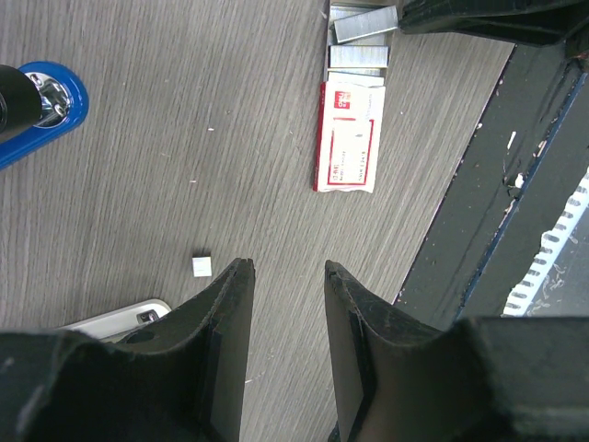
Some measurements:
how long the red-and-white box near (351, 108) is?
6.5 cm
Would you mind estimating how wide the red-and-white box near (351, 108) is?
4.1 cm
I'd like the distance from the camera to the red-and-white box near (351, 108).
22.0 cm
